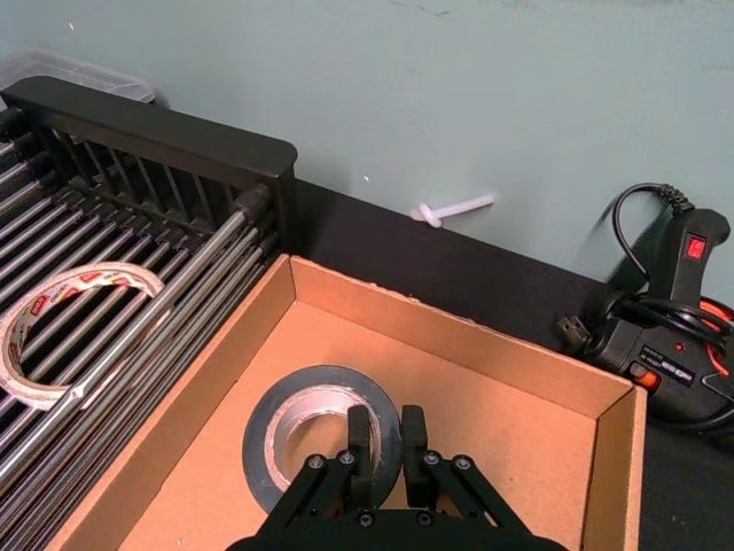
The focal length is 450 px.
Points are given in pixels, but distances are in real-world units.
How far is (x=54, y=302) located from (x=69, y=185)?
0.119 metres

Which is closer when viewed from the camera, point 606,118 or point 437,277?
point 606,118

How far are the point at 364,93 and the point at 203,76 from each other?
0.469 feet

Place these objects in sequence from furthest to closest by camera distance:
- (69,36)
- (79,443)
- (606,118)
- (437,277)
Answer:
(69,36) > (437,277) > (606,118) > (79,443)

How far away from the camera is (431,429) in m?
0.241

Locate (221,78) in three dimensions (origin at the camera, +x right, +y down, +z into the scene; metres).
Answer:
(-0.115, -0.158, 0.348)

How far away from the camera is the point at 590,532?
198 millimetres

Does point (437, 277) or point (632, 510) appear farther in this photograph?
point (437, 277)

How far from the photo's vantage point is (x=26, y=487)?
159 millimetres

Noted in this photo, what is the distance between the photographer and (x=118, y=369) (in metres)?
0.186

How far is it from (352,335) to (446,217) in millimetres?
122

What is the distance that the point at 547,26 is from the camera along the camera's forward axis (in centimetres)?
22.7

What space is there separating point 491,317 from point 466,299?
0.021 metres

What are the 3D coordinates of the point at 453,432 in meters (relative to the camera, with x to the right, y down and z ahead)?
(0.045, 0.080, 0.241)

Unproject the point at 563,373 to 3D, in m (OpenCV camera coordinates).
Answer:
(0.100, 0.047, 0.233)

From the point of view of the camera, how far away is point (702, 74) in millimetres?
212

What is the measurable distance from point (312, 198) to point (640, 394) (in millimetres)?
266

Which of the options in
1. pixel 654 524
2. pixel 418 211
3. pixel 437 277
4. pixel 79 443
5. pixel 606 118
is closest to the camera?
pixel 79 443

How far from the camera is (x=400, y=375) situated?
0.262 meters

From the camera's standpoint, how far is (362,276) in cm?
31.5

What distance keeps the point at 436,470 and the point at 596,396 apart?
128 mm

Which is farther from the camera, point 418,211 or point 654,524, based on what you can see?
point 418,211

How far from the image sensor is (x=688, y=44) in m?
0.207
